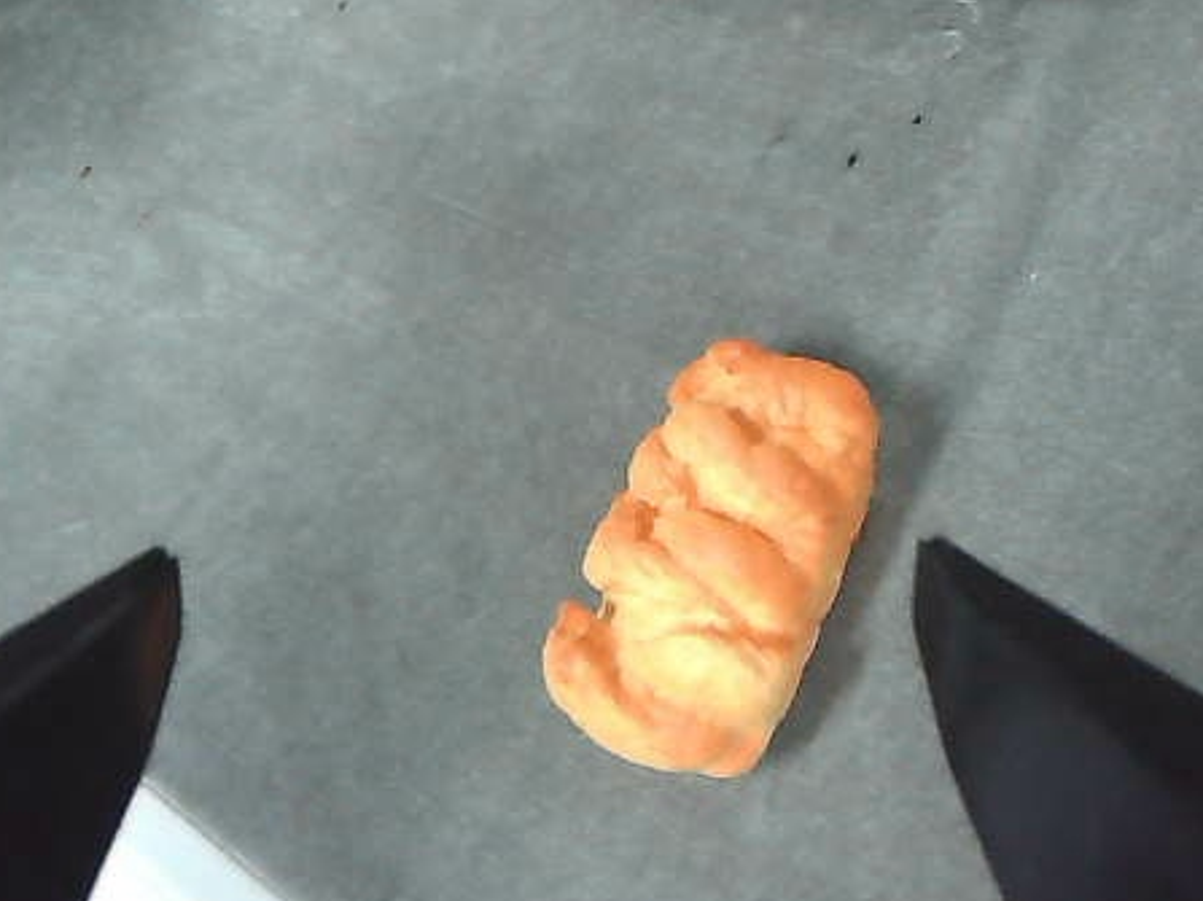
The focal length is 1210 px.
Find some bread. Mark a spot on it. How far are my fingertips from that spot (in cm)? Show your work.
Where the fingertips would meet: at (556, 583), depth: about 12.3 cm
Bread: at (719, 552), depth: about 28.5 cm
Ahead = object depth - fingertip depth = 28.5 - 12.3 = 16.2 cm
Right of the fingertips: about 4.0 cm
Down from the fingertips: about 3.2 cm
Straight-line distance = sqrt(ahead^2 + right^2 + down^2) = sqrt(16.2^2 + 4.0^2 + 3.2^2) = 17.0 cm
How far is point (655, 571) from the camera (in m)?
0.287
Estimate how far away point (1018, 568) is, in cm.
29.5
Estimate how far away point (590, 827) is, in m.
0.306
